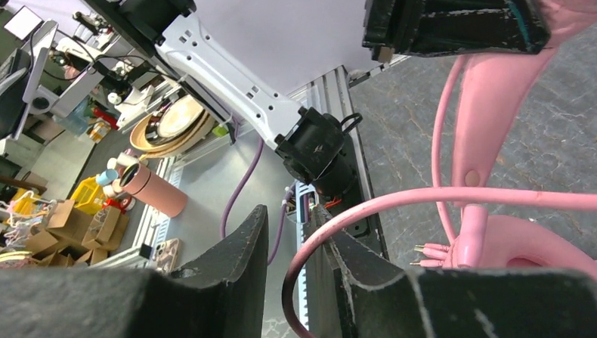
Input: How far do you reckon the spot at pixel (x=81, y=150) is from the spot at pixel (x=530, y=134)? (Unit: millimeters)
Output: It's about 5055mm.
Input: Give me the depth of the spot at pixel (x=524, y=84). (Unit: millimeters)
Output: Around 194mm.
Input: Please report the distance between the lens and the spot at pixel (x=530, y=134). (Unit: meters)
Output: The depth is 0.403m.
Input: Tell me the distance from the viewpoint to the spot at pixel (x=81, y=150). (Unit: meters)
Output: Roughly 4.306m.
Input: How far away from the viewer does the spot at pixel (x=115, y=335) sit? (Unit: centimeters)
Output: Maybe 3.0cm.
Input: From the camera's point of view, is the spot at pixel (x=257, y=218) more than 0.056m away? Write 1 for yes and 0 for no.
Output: 1
